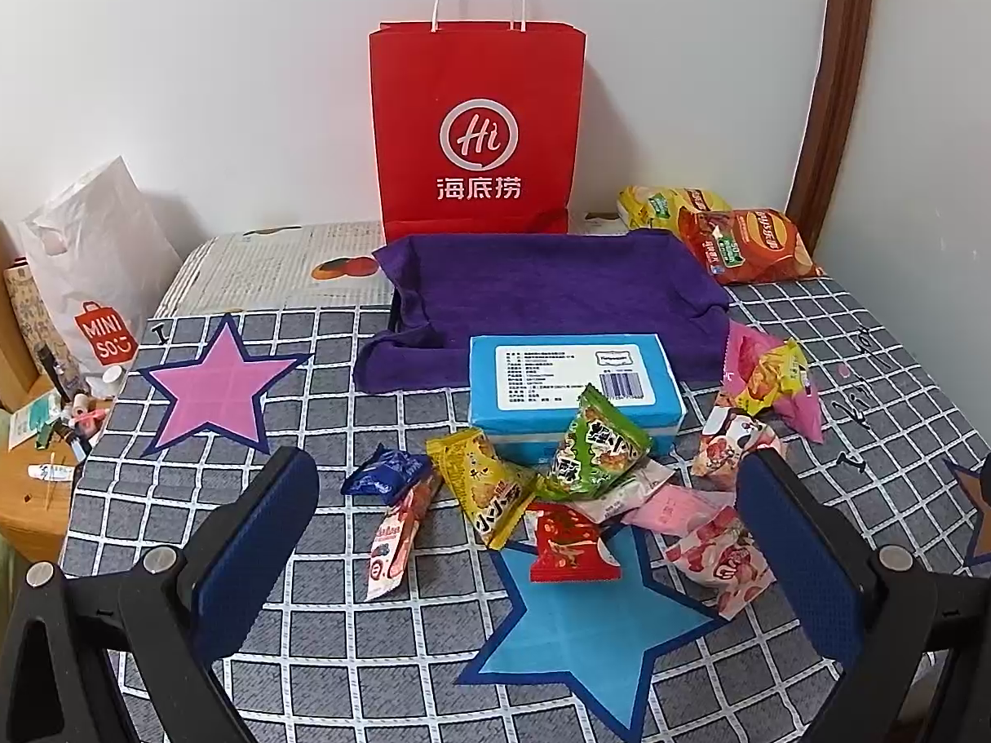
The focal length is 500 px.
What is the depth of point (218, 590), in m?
0.060
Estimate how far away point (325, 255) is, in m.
0.594
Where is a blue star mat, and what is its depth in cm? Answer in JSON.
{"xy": [579, 630], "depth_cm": 25.9}
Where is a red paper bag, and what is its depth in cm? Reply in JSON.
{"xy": [475, 131], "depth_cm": 51.2}
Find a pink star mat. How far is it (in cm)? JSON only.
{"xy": [215, 386], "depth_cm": 40.0}
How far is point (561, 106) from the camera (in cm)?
51.2
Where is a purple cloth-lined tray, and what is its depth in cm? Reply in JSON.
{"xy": [546, 280], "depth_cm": 56.3}
